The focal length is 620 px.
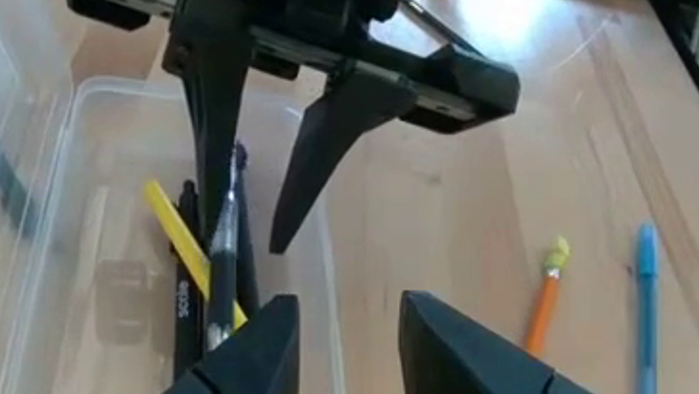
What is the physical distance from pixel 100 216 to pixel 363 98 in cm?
14.9

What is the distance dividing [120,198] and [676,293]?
315mm

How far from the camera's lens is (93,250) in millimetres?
283

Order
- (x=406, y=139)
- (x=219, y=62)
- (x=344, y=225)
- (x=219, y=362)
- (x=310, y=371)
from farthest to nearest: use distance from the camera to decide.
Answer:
1. (x=406, y=139)
2. (x=344, y=225)
3. (x=310, y=371)
4. (x=219, y=62)
5. (x=219, y=362)

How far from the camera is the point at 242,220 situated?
12.21 inches

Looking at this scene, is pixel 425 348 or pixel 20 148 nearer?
pixel 425 348

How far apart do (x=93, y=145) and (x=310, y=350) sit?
0.164 metres

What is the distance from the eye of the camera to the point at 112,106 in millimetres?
351

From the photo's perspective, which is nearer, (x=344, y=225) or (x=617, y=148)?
(x=344, y=225)

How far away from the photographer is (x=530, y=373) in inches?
2.97

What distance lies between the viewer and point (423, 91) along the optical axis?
0.259 meters

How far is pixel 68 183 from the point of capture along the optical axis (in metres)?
0.306

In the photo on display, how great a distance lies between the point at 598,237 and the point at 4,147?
0.342m

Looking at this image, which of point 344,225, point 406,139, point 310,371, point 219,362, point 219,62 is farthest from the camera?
point 406,139

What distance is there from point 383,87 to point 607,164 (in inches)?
10.24

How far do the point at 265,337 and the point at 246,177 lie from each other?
264 mm

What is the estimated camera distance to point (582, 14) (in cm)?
59.1

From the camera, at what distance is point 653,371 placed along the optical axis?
32.9 cm

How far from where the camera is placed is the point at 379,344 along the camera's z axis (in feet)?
0.968

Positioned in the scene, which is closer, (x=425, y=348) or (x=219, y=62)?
(x=425, y=348)

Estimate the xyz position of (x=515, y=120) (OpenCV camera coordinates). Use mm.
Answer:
(113, -53, 451)

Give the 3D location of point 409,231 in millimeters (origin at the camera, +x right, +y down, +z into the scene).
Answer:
(32, 19, 351)

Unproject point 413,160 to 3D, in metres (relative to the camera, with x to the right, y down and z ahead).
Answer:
(0.038, -0.022, 0.393)
